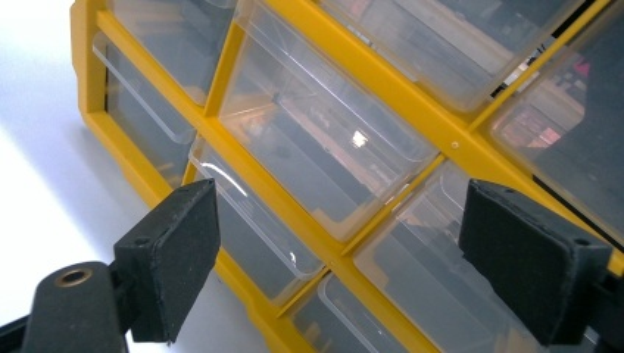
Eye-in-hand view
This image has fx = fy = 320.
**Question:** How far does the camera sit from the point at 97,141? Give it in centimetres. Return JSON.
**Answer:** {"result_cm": 29.7}

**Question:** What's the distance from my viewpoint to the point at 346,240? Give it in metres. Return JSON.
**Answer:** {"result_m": 0.177}

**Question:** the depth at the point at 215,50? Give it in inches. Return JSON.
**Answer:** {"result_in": 7.2}

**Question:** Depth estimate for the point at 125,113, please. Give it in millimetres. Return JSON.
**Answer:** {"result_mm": 273}

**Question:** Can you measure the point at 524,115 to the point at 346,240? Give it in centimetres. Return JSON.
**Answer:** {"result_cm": 10.3}

